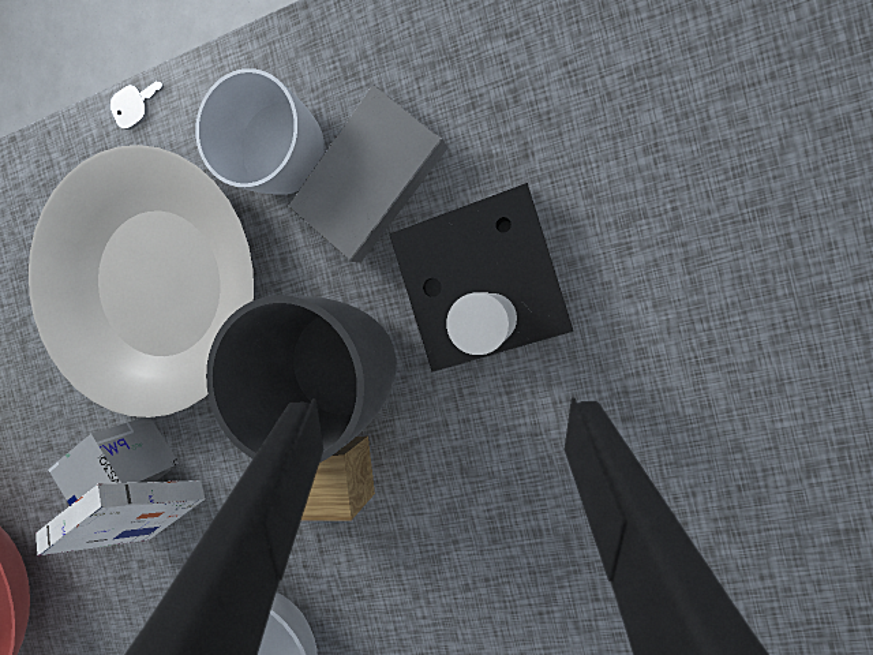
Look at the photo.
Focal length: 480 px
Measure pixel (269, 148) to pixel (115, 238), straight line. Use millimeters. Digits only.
141

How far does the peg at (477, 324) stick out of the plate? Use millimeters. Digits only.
57

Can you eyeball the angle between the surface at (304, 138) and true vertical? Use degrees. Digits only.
3

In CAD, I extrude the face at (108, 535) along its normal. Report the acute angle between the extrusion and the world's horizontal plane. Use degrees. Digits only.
22

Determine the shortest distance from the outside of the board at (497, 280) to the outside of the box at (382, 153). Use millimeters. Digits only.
10

